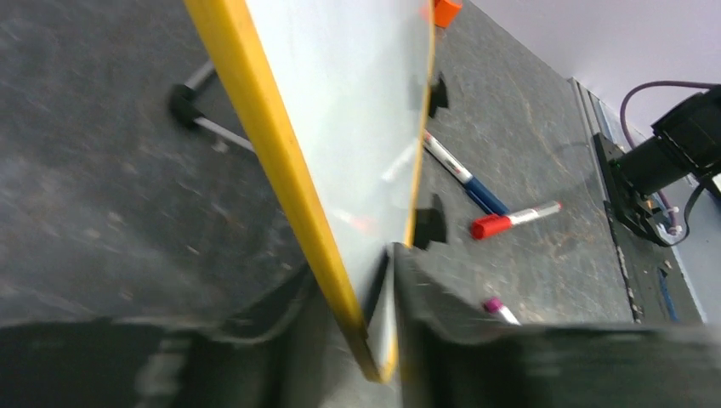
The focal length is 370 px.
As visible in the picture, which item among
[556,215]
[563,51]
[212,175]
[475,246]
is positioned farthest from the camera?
[563,51]

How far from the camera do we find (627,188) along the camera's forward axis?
473 mm

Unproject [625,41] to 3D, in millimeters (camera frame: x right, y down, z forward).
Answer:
(463, -295, 653)

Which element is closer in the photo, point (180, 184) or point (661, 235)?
point (180, 184)

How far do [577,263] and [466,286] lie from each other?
0.152m

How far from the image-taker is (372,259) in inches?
4.54

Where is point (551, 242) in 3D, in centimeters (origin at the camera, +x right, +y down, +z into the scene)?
(16.2, 3.2, 32.1)

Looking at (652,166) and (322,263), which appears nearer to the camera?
(322,263)

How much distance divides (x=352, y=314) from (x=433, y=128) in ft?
0.841

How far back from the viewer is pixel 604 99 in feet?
2.404

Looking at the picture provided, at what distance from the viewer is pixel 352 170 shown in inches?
3.89

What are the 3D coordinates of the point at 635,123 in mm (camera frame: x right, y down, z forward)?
(548, -168, 744)

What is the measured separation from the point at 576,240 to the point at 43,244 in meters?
0.383

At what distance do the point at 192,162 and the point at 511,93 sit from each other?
42.8cm

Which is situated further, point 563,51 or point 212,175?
point 563,51

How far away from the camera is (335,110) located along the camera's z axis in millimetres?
88

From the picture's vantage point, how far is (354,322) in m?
0.099

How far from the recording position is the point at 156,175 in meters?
0.170

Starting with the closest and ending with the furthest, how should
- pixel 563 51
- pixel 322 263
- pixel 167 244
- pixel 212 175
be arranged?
1. pixel 322 263
2. pixel 167 244
3. pixel 212 175
4. pixel 563 51

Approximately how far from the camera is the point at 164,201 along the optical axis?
0.166 metres

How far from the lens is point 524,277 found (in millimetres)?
273

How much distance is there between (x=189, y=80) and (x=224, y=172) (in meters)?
0.067

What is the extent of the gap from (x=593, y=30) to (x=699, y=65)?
20.2cm
